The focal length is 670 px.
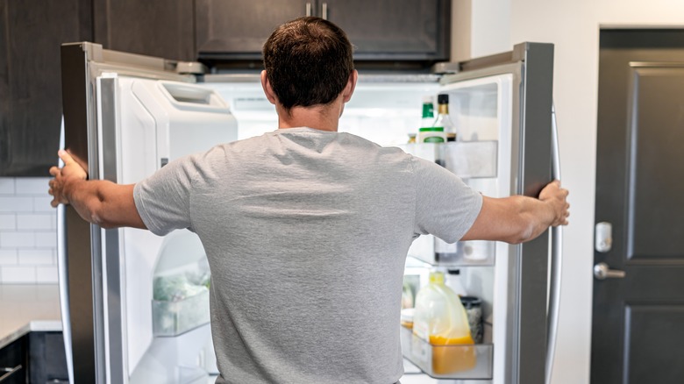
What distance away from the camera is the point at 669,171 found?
259 centimetres

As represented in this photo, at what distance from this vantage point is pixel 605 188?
8.54ft

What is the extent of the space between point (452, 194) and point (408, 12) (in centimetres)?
121

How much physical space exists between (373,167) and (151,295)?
798mm

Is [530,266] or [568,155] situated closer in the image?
[530,266]

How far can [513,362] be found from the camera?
1562 millimetres

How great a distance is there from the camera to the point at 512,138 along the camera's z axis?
5.09 feet

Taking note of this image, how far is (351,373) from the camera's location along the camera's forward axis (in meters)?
1.13

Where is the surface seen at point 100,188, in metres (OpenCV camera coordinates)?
(-0.50, -0.01, 1.39)

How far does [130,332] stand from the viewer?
157 cm

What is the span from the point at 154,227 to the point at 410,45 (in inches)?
50.3

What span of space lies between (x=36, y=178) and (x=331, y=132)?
168 cm

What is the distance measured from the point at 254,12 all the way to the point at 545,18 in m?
1.05

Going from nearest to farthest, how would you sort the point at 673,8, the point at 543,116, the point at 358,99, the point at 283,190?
the point at 283,190 → the point at 543,116 → the point at 358,99 → the point at 673,8

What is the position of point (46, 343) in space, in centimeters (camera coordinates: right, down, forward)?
(-90, 46, 205)

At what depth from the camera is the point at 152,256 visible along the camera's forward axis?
1.62 meters

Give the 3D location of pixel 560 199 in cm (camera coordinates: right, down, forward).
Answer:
(50, 2, 152)

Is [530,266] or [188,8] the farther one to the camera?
[188,8]

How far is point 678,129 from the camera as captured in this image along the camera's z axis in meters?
2.59

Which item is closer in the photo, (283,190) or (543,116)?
(283,190)

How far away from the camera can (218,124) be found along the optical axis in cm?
183

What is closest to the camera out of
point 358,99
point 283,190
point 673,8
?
point 283,190

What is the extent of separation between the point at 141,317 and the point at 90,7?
3.79 feet
